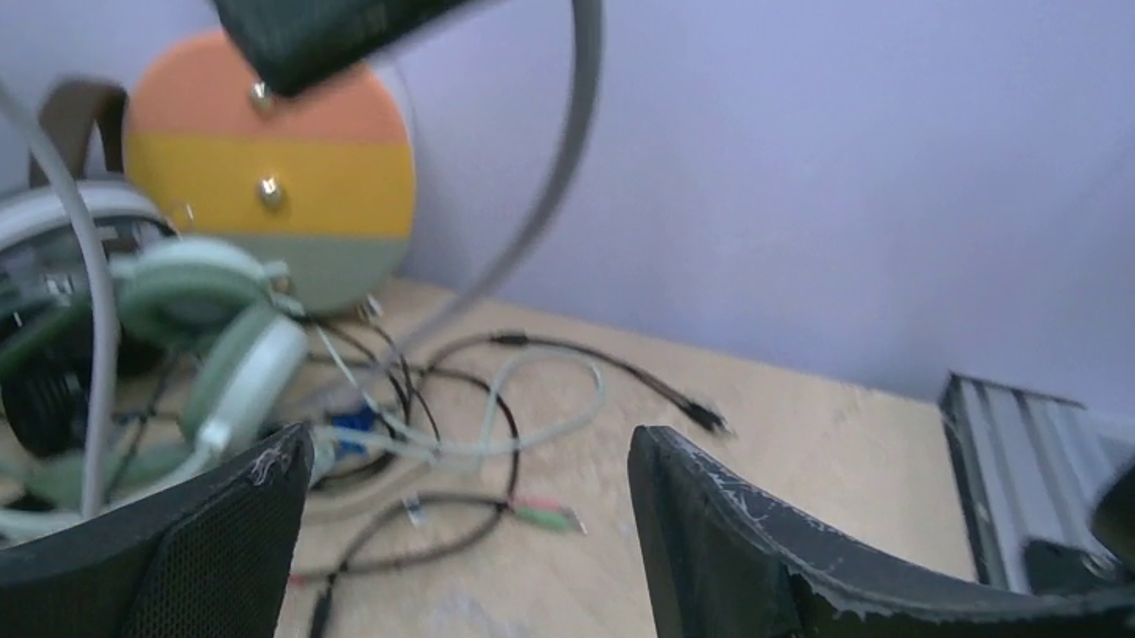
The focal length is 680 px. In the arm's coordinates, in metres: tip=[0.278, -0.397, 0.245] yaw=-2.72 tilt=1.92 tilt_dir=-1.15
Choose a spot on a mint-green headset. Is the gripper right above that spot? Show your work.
Mint-green headset: at (181, 283)
Where the gripper would land: below the image
Gap right in the image ≈ -0.197 m
Gap up in the image ≈ 0.256 m
Image right, in the arm's axes = (cos(yaw), sin(yaw)) = (cos(-2.72), sin(-2.72)) = (-0.912, -0.409)
Image up, in the arm's axes = (-sin(yaw), cos(yaw)) = (0.409, -0.912)
Move = gap right × image right + gap up × image up = -0.197 × (-0.912, -0.409) + 0.256 × (0.409, -0.912) = (0.284, -0.153) m
Target = tip + move = (0.278, -0.397) + (0.284, -0.153) = (0.562, -0.550) m
Length of the move = √(0.284² + (-0.153)²) = 0.323 m
Lined up (within 0.02 m)? 0.323 ≥ 0.02, so no
